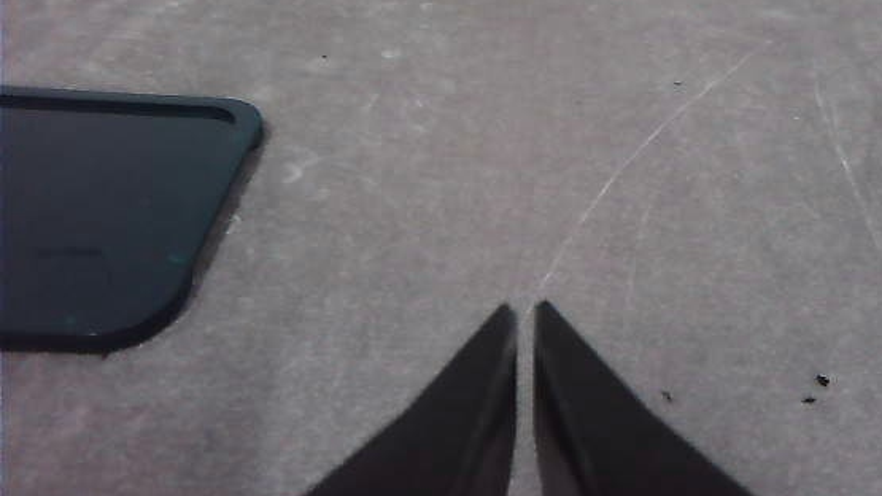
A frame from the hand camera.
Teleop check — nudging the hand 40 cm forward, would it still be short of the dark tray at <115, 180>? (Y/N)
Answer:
N
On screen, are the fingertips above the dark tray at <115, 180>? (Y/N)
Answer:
N
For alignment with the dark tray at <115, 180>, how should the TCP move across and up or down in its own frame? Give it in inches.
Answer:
7.0 to the left and 2.1 down
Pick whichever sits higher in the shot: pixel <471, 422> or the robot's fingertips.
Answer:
the robot's fingertips
